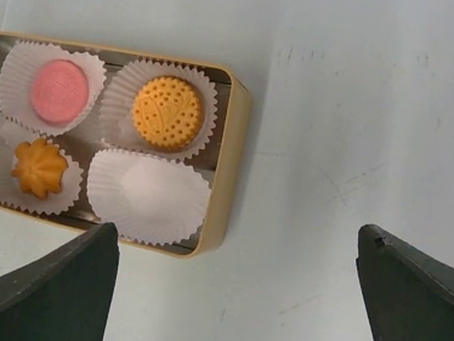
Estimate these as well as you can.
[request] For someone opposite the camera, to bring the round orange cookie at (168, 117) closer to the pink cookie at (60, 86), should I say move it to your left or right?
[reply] right
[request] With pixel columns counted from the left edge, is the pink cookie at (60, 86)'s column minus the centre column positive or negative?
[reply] negative
